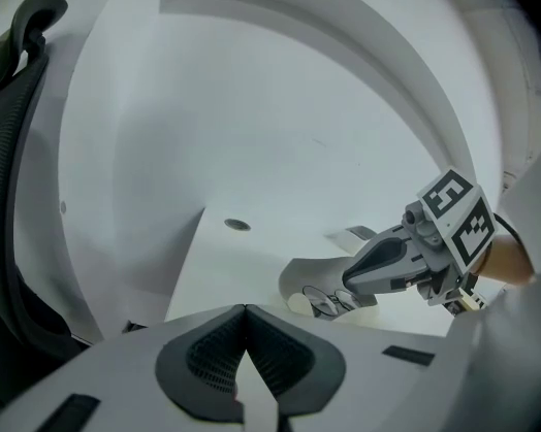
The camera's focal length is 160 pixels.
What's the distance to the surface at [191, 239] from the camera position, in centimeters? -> 42.8 centimeters
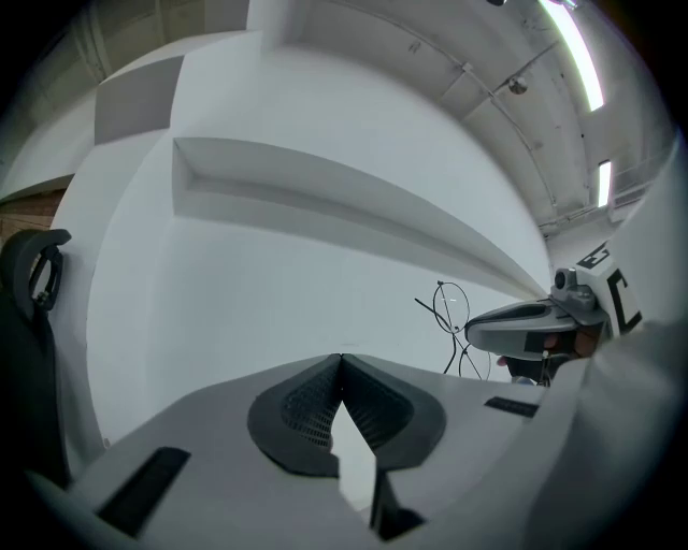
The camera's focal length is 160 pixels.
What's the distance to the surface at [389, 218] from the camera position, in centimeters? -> 48.5 centimeters
